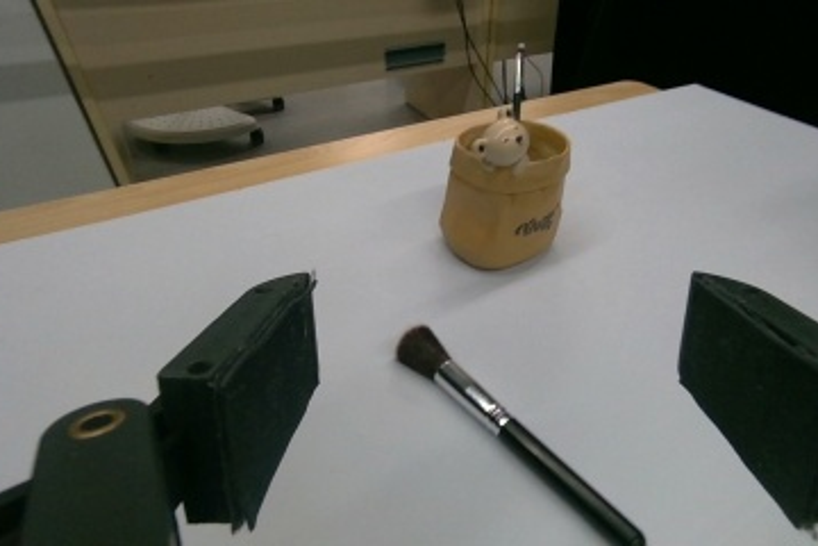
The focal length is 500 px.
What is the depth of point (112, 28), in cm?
113.6
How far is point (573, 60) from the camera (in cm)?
151.7
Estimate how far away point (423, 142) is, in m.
0.545
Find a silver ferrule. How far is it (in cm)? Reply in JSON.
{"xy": [455, 381], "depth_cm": 25.1}
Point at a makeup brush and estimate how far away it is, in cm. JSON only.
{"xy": [421, 356], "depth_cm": 26.1}
